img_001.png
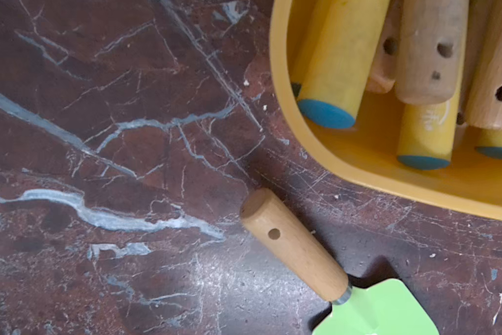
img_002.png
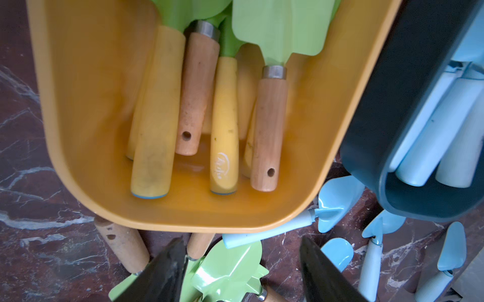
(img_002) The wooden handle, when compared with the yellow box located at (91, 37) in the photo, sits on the right.
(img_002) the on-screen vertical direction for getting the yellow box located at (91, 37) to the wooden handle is down
